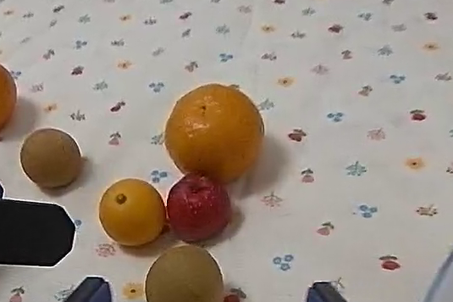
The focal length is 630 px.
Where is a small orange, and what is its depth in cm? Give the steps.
Location: (133, 211)
Opposite edges: (108, 188), (158, 239)
Span in pixels = √((158 - 108)² + (239 - 188)²) = 71 px
Physical span ≈ 2.6 cm
Distance = focal length × physical span / span in pixels = 630 × 2.6 / 71 = 23.1 cm
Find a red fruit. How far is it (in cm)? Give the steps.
Location: (198, 208)
Opposite edges: (165, 208), (232, 208)
Span in pixels = 232 - 165 = 67 px
Physical span ≈ 2.5 cm
Distance = focal length × physical span / span in pixels = 630 × 2.5 / 67 = 23.5 cm
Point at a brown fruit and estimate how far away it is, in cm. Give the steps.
Location: (185, 283)
Opposite edges: (144, 287), (223, 287)
Span in pixels = 223 - 144 = 79 px
Physical span ≈ 2.6 cm
Distance = focal length × physical span / span in pixels = 630 × 2.6 / 79 = 20.7 cm
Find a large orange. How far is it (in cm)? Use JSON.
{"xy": [214, 133], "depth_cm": 24.2}
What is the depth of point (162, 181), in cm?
26.6
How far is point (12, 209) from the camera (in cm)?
17.1
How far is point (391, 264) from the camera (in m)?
0.217
